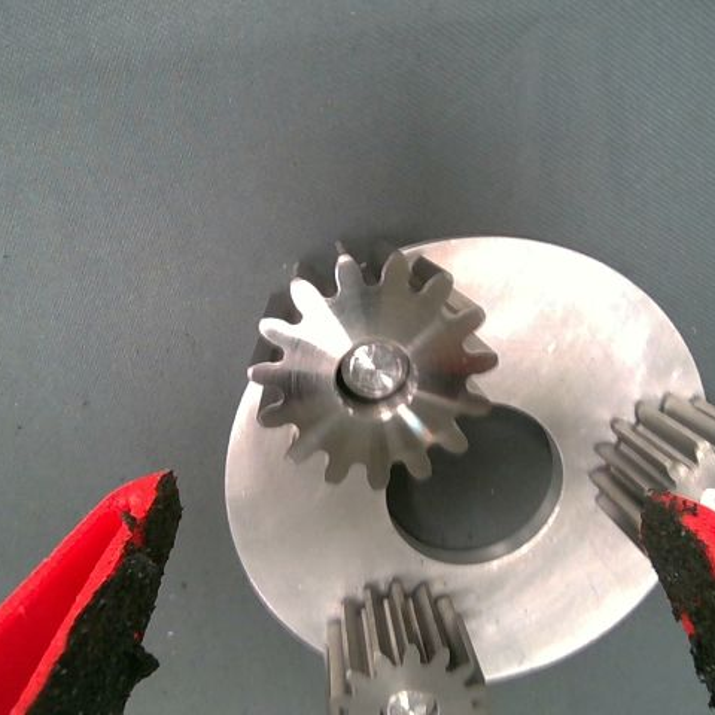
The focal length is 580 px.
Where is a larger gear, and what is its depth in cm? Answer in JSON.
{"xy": [376, 373], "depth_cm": 12.3}
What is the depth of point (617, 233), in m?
0.155
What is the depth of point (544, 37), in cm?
14.0
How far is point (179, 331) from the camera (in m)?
0.150
